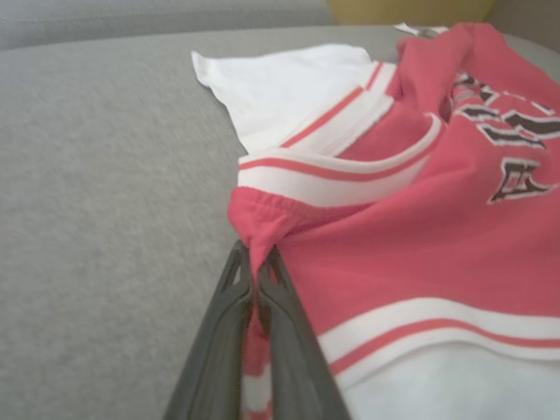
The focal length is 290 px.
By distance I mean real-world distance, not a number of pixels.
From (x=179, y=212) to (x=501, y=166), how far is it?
0.16 meters

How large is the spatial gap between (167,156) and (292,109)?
3.26 inches

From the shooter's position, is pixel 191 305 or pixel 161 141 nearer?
pixel 191 305

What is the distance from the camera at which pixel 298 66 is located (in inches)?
8.70

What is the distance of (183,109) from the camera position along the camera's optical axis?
17.3 cm

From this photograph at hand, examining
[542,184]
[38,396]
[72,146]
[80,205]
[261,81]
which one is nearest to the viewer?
[38,396]

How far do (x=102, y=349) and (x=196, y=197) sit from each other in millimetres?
72

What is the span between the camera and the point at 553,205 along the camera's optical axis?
0.15 metres

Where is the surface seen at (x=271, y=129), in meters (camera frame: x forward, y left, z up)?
(0.165, 0.005, 0.046)

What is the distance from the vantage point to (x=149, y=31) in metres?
0.39

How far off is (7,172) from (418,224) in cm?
19.1

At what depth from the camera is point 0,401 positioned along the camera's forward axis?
73mm

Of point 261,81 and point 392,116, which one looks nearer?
point 392,116

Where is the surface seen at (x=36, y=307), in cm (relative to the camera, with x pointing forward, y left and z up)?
(9.1, 8.7, -3.5)

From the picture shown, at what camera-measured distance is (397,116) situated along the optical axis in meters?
0.14

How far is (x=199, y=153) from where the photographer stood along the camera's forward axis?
5.93 inches

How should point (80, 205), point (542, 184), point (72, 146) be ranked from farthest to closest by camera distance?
point (542, 184) > point (72, 146) > point (80, 205)

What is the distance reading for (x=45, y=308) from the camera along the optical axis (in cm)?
9.1

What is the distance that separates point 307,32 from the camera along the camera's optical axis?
0.30 m

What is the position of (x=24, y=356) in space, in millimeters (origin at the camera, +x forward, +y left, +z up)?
(82, 84, -48)

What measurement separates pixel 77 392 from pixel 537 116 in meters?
0.29

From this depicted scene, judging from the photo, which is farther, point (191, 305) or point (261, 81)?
point (261, 81)

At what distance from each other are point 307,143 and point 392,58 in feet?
0.67
